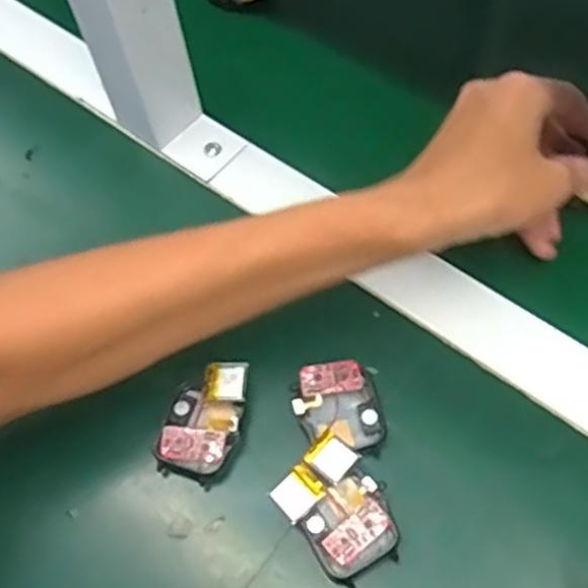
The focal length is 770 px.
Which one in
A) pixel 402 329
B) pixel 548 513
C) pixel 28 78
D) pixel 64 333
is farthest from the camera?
pixel 28 78

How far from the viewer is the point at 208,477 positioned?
376 millimetres

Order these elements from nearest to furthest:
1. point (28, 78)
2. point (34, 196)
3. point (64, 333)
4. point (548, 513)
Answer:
point (64, 333) → point (548, 513) → point (34, 196) → point (28, 78)

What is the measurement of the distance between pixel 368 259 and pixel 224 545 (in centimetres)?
14.8

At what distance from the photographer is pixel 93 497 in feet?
1.250

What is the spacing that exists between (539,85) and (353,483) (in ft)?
0.713

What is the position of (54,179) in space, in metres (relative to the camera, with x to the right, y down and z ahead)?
(-0.150, -0.073, 0.482)

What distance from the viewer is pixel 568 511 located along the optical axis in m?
0.355

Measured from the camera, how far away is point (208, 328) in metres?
0.361

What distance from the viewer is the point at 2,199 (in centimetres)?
47.0

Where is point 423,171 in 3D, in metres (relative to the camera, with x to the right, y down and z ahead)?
(0.064, -0.060, 0.371)

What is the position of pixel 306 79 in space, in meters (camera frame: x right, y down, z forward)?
(0.009, -0.156, 0.547)

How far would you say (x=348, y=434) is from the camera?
15.12 inches

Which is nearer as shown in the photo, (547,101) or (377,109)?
(547,101)

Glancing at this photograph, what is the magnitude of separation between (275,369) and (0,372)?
0.139 meters

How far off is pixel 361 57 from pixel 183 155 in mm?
166

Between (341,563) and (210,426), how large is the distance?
88mm

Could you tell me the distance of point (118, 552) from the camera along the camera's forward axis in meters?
0.366

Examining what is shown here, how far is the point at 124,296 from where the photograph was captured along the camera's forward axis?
0.330m

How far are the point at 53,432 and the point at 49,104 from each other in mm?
227

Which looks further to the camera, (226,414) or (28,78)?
(28,78)

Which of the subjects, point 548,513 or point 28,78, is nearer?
point 548,513

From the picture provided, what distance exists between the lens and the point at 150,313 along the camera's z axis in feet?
1.104
